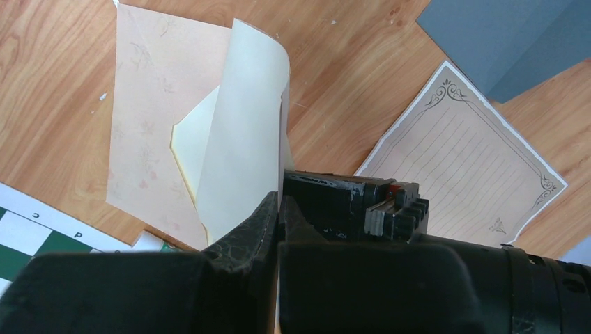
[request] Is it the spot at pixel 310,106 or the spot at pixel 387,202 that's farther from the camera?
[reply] spot at pixel 310,106
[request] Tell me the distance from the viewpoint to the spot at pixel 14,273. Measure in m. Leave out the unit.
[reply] 0.281
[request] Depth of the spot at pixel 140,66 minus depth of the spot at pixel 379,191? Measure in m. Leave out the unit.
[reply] 0.104
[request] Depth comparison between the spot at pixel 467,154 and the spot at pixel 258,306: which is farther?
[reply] spot at pixel 467,154
